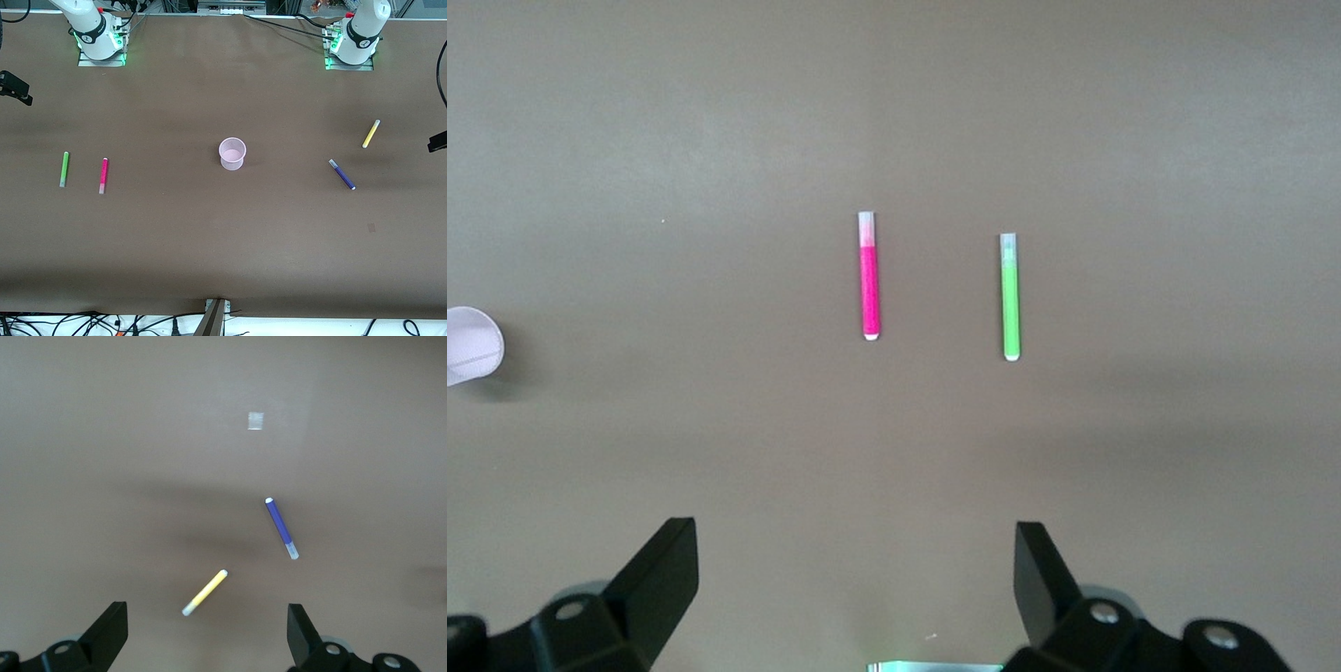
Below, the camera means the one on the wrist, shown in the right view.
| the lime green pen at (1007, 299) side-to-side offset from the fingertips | Right: 0.130 metres. |
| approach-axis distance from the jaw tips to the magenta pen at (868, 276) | 0.421 metres. |
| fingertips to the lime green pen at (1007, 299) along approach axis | 0.411 metres. |
